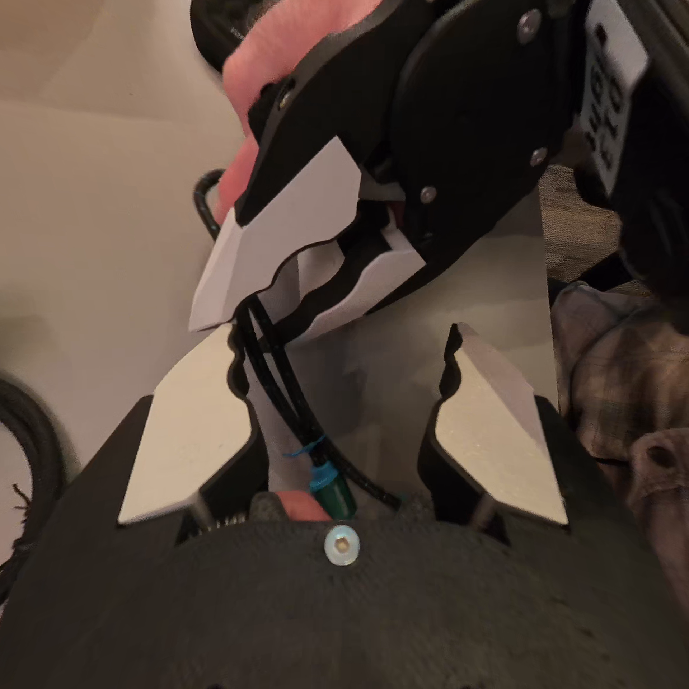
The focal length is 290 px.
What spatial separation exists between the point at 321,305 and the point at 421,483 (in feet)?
0.42

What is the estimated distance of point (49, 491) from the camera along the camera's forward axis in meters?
0.14

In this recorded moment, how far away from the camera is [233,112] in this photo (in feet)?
0.69

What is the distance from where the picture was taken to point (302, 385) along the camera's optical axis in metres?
0.18

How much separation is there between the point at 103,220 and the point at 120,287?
0.05m

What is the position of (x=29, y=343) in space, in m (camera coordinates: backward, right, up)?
(-0.165, -0.180, 0.001)

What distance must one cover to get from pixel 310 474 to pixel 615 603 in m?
0.15

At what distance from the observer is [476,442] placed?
0.07 meters

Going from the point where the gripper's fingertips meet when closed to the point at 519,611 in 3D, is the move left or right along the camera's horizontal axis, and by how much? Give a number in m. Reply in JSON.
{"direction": "right", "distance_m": 0.025}

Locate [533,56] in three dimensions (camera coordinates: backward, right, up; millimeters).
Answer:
(-76, 49, 75)

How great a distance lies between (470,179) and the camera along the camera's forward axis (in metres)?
0.10

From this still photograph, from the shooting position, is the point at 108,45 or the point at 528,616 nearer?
the point at 528,616

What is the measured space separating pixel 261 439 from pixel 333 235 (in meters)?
0.07

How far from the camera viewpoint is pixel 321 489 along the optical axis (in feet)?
0.49

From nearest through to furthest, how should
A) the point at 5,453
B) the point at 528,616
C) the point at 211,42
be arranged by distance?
the point at 528,616 → the point at 5,453 → the point at 211,42

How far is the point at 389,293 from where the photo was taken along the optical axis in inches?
5.53

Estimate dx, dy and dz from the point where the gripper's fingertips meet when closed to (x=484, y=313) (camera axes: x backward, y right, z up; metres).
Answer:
(-0.064, 0.100, 0.012)

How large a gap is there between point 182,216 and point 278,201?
13.8 cm

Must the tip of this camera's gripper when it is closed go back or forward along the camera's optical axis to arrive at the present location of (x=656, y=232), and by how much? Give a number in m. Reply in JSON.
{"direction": "back", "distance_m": 0.086}

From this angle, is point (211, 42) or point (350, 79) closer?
point (350, 79)

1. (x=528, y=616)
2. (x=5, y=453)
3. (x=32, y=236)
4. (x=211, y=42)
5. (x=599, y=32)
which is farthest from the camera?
(x=211, y=42)

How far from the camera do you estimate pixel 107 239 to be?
0.595 feet

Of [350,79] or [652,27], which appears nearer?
[652,27]

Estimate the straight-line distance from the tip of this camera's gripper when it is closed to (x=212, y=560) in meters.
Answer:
0.11

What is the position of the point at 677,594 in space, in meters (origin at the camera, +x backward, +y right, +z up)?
(-0.177, 0.204, -0.153)

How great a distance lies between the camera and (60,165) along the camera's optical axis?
0.608 feet

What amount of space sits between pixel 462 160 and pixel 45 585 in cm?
14.0
